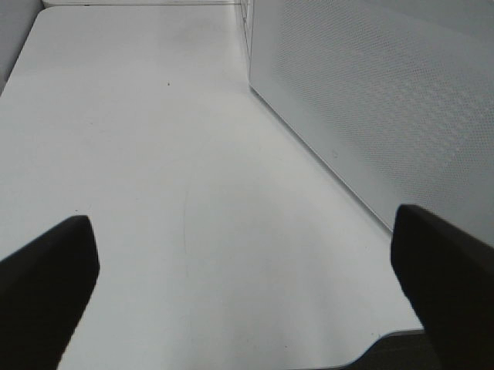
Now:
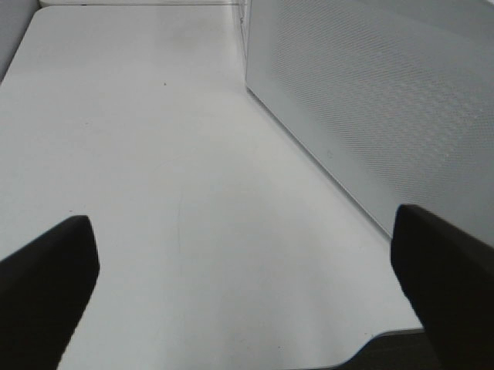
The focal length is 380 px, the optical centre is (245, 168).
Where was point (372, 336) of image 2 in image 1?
[379, 336]
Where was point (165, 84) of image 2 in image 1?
[168, 84]
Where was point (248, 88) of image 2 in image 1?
[252, 88]
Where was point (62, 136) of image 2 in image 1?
[67, 137]
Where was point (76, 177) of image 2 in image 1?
[80, 178]
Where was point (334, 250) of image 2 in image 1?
[339, 250]
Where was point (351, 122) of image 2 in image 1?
[356, 121]
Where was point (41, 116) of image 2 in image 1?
[45, 117]
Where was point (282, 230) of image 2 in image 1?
[287, 230]
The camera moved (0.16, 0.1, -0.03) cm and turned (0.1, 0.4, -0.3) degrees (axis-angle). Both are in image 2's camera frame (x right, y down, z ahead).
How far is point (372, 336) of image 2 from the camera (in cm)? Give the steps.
Same point in image 1: (379, 336)
Lens distortion: small
Without the rotation = (379, 336) rotated by (-0.1, -0.4, 0.3) degrees = (375, 337)
Disparity in x = 375 - 372 = 3 px, too small to triangulate
Estimated depth ≈ 35.2 cm
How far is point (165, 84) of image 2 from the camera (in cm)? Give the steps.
Same point in image 1: (168, 84)
Lens distortion: small
Without the rotation = (168, 84) rotated by (-0.1, -0.4, 0.3) degrees = (166, 84)
Disparity in x = 166 - 165 = 1 px, too small to triangulate
Estimated depth ≈ 56.8 cm
